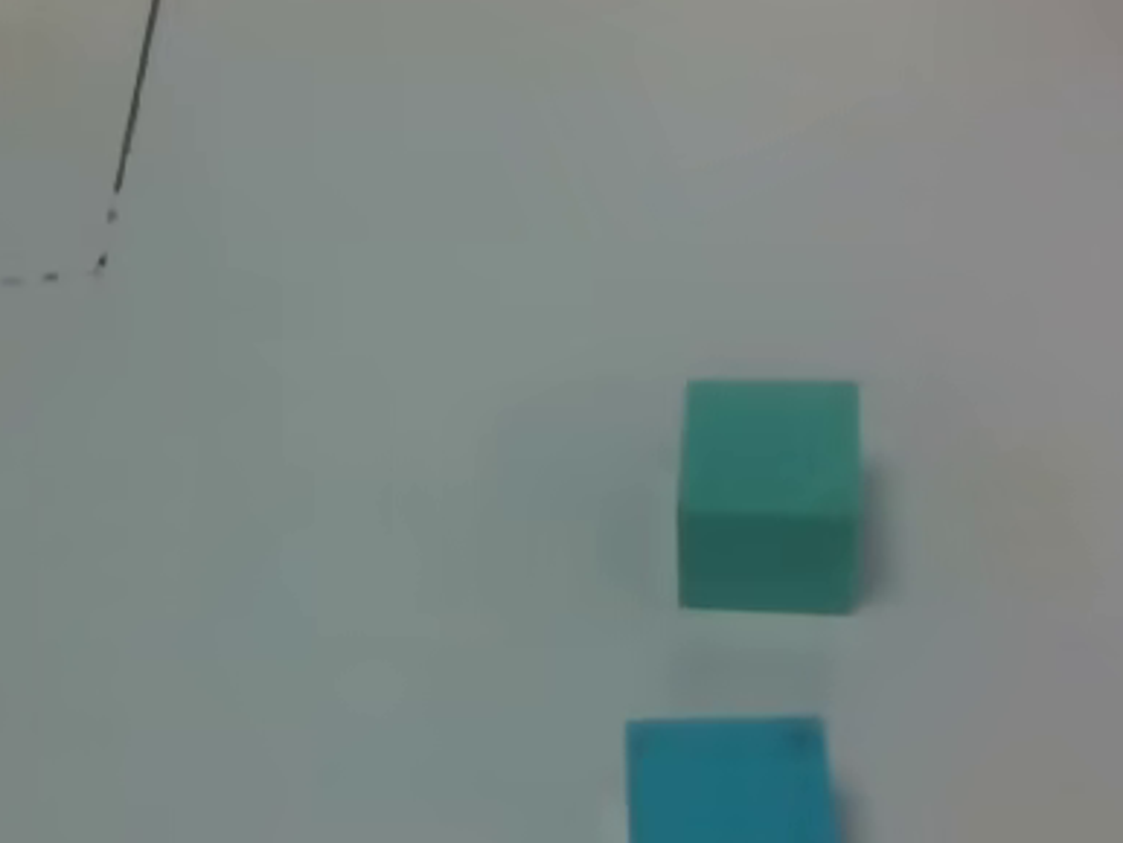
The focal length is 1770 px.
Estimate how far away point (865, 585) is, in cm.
42.4
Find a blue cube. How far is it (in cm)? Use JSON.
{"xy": [734, 832], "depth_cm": 35.1}
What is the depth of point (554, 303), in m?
0.50
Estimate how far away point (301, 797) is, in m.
0.41
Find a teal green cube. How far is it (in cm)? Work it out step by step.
Pixel: (772, 449)
Edges: (770, 382), (770, 611)
Size in the image = 611 − 382 = 229 px
Physical size ≈ 5.4 cm
Distance = focal length × physical size / size in the image = 1770 × 5.4 / 229 = 41.7 cm
